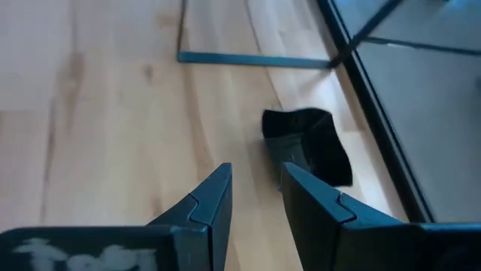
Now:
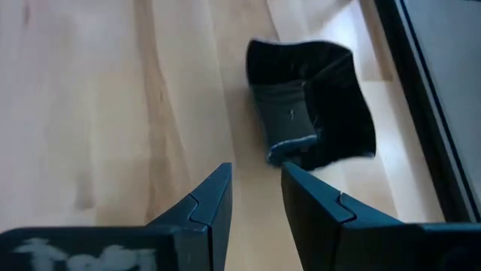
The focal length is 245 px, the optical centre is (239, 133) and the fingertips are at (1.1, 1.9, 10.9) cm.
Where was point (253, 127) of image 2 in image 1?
[266, 169]
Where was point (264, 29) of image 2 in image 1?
[270, 100]
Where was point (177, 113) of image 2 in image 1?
[215, 159]
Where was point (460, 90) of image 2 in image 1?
[416, 134]
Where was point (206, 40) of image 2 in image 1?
[232, 108]
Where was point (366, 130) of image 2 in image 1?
[344, 165]
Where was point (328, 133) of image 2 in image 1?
[319, 169]
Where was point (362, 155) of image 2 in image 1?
[343, 184]
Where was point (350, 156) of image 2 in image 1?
[335, 185]
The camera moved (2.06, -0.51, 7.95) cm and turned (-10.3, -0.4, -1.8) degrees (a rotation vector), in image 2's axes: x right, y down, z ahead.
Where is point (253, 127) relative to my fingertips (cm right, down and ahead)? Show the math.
Match in image 1: (266, 169)
Lens distortion: small, but the point shifts too little to triangulate reliably
Estimated depth ≈ 18.0 cm
Right of the camera = (x - centre x) · depth / focal length = (253 - 239) · 18.0 / 245 = 1.0 cm
Down from the camera = (y - centre y) · depth / focal length = (127 - 133) · 18.0 / 245 = -0.4 cm
From the fingertips = (right, down, depth) - fingertips = (1.0, -0.4, 18.0) - (1.1, 1.9, 10.9) = (-0.1, -2.3, 7.1) cm
Between the fingers? no
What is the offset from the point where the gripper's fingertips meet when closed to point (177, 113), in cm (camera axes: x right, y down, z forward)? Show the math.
Match in image 1: (215, 159)
Lens distortion: small
Corrected for the turn = (215, 159) rotated by (10.3, 0.4, 1.8) degrees = (217, 114)
Parallax in x = 217 - 177 = 40 px
Pixels from centre = 217 - 239 = -22 px
Depth = (focal length · move right - pixels from centre · move ahead) / parallax = (245 · 2.06 - (-22) · 7.95) / 40 = (504.7 - (-174.9)) / 40 = 679.6 / 40 = 17.0 cm
Right of the camera = (x - centre x) · depth / focal length = (177 - 239) · 17.0 / 245 = -4.3 cm
Down from the camera = (y - centre y) · depth / focal length = (113 - 133) · 17.0 / 245 = -1.4 cm
From the fingertips = (right, down, depth) - fingertips = (-4.3, -1.4, 17.0) - (1.1, 1.9, 10.9) = (-5.4, -3.3, 6.1) cm
Between the fingers? no
